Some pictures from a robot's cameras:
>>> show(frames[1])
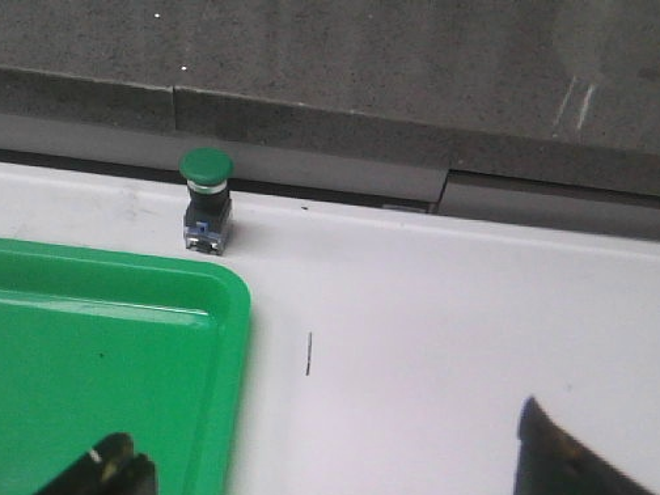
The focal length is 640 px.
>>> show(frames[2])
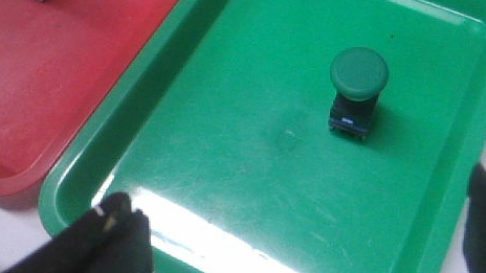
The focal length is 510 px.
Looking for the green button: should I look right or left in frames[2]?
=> right
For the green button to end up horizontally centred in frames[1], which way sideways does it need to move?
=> right
